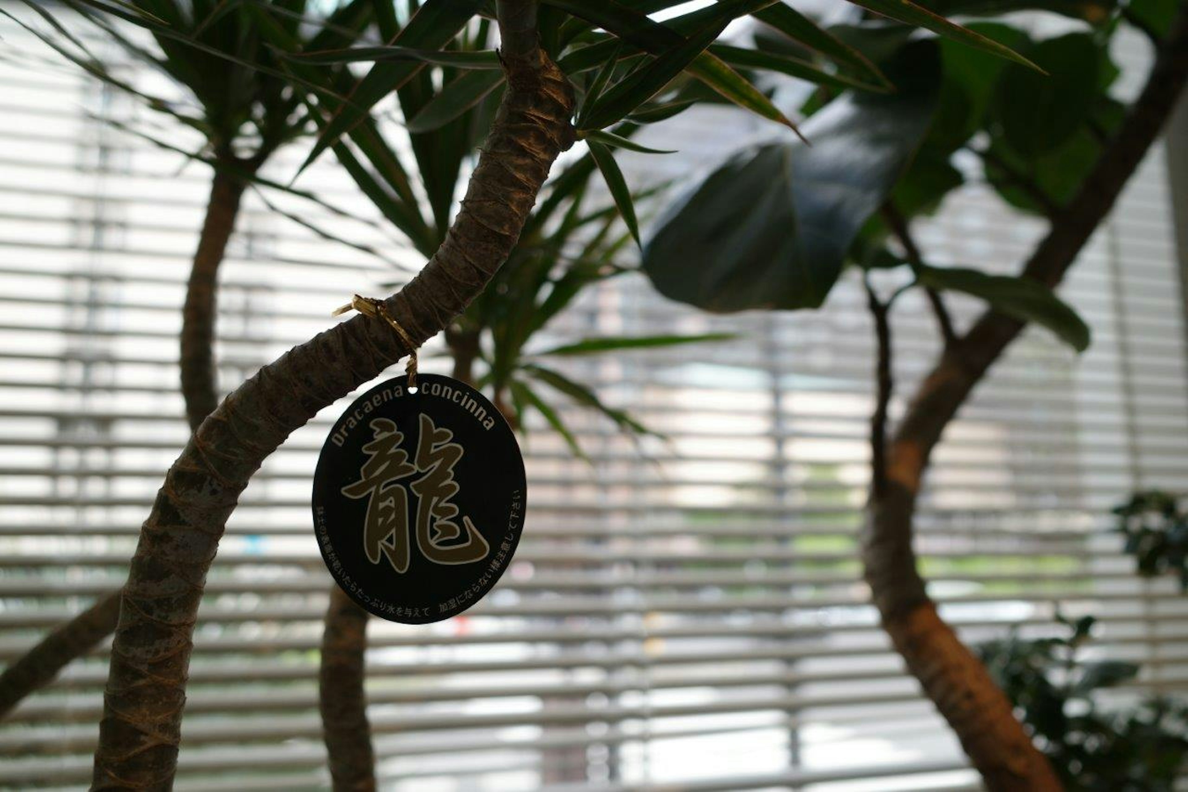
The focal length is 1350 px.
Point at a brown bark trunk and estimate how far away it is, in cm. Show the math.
Position in the image: (301, 400)
Edge pixels: (93, 786), (556, 73)
Apparent span = sqrt((556 - 93)**2 + (786 - 73)**2) = 850 px
Real span ~ 26.3 cm
Depth = focal length * real span / apparent span = 1350 * 26.3 / 850 = 41.8 cm
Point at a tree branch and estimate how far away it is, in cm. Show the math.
Position in the image: (880, 392)
Edge pixels: (868, 283), (876, 497)
Apparent span = sqrt((876 - 868)**2 + (497 - 283)**2) = 214 px
Real span ~ 11.0 cm
Depth = focal length * real span / apparent span = 1350 * 11.0 / 214 = 69.4 cm
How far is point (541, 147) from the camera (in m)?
0.417
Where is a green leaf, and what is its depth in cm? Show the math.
Position in the image: (793, 202)
Edge pixels: (671, 297), (937, 81)
Apparent span = sqrt((937 - 671)**2 + (297 - 81)**2) = 343 px
Real span ~ 16.4 cm
Depth = focal length * real span / apparent span = 1350 * 16.4 / 343 = 64.5 cm
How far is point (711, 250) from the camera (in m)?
0.644
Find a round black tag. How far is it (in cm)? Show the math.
Position in the image: (418, 498)
Edge pixels: (404, 622), (432, 375)
Apparent span = sqrt((432 - 404)**2 + (622 - 375)**2) = 249 px
Real span ~ 8.4 cm
Depth = focal length * real span / apparent span = 1350 * 8.4 / 249 = 45.5 cm
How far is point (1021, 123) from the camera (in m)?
0.803
